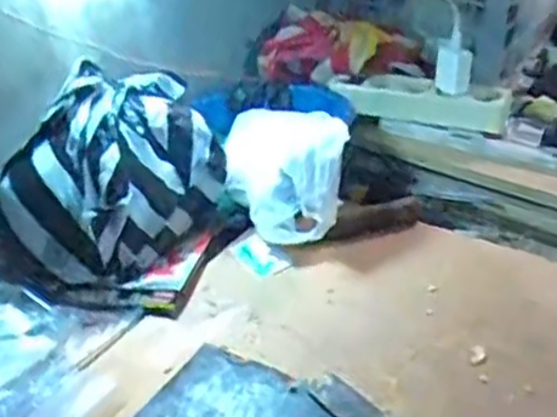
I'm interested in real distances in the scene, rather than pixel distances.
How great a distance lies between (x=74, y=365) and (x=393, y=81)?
0.53 meters

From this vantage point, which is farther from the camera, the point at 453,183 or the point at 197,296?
the point at 453,183

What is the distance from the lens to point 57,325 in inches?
29.35

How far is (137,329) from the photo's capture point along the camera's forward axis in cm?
75.3

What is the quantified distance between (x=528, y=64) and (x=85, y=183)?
658 mm

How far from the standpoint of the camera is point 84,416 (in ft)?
2.18

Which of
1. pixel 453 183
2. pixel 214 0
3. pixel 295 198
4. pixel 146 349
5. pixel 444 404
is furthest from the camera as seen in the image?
pixel 214 0

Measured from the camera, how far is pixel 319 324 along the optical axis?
0.74 m

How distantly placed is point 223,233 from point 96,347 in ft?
0.74

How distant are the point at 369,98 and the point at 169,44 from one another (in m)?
0.28

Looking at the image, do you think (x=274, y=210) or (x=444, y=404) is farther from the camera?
(x=274, y=210)

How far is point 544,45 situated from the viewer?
1.05 metres

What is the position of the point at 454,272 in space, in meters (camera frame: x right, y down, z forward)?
(0.180, 0.065, 0.760)

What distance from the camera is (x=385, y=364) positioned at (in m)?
0.68

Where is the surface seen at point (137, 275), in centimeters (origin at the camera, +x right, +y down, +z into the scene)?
(-14.9, 7.1, 80.3)

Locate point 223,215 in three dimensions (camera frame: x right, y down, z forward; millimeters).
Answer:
(-66, 8, 909)

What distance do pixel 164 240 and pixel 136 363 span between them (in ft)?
0.49

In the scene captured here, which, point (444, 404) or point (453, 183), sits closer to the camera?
point (444, 404)

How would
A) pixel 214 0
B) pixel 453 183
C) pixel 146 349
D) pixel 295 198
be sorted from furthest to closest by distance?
pixel 214 0 > pixel 453 183 > pixel 295 198 > pixel 146 349

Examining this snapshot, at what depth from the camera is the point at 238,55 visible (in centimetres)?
106.1

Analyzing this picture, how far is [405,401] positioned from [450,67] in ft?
1.48

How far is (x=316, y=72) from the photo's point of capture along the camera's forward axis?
3.248 ft

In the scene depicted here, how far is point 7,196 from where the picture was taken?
0.78 metres
